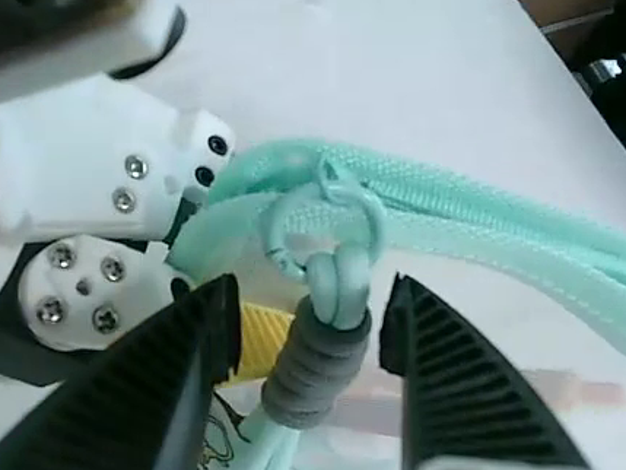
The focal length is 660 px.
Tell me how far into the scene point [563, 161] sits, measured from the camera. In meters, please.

0.46 m

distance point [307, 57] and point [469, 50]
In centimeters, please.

13 cm

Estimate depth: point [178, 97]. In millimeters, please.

369 mm

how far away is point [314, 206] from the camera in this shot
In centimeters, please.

14 cm

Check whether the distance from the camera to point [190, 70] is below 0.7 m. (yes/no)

yes

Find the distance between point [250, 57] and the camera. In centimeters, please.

40 cm

